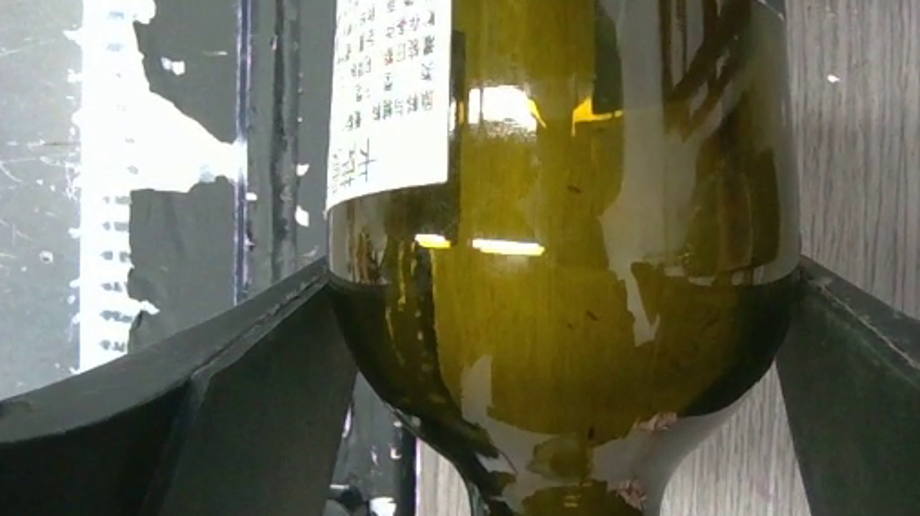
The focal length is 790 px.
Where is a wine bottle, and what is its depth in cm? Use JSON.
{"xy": [564, 169], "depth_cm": 9.7}
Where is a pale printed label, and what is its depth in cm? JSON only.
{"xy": [388, 155], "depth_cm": 10.4}
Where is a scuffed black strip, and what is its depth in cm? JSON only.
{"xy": [184, 237], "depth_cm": 27.6}
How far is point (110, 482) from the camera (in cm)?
6.8
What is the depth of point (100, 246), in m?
0.284
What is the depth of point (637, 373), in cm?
9.9
